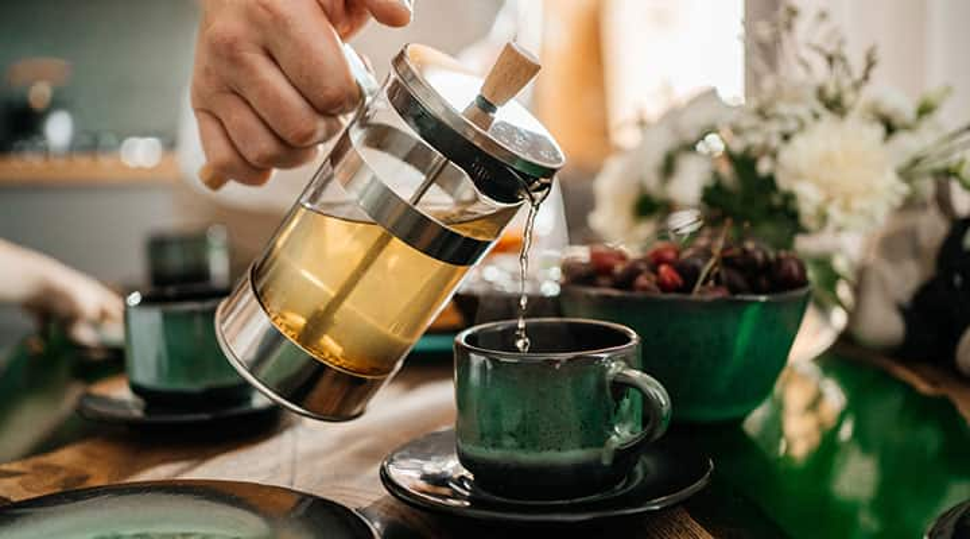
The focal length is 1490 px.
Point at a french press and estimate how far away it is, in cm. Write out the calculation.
Pixel: (385, 231)
Opposite edges: (264, 392), (520, 50)
Apparent size = sqrt((520 - 264)**2 + (392 - 50)**2) = 427 px
Real size ~ 20.8 cm
Depth = focal length * real size / apparent size = 1490 * 20.8 / 427 = 72.6 cm
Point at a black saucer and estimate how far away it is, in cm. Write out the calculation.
Pixel: (461, 496)
Opposite edges: (383, 480), (703, 485)
Apparent size = sqrt((703 - 383)**2 + (485 - 480)**2) = 320 px
Real size ~ 15.0 cm
Depth = focal length * real size / apparent size = 1490 * 15.0 / 320 = 69.8 cm
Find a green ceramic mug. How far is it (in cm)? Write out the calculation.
Pixel: (553, 407)
Opposite edges: (458, 407), (668, 404)
Apparent size = sqrt((668 - 458)**2 + (407 - 404)**2) = 210 px
Real size ~ 9.5 cm
Depth = focal length * real size / apparent size = 1490 * 9.5 / 210 = 67.4 cm
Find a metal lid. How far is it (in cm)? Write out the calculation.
Pixel: (447, 116)
Opposite edges: (392, 64), (554, 173)
Apparent size = sqrt((554 - 392)**2 + (173 - 64)**2) = 195 px
Real size ~ 9.0 cm
Depth = focal length * real size / apparent size = 1490 * 9.0 / 195 = 68.8 cm
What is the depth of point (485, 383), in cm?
68.4
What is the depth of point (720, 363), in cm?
83.7
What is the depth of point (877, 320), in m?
1.080
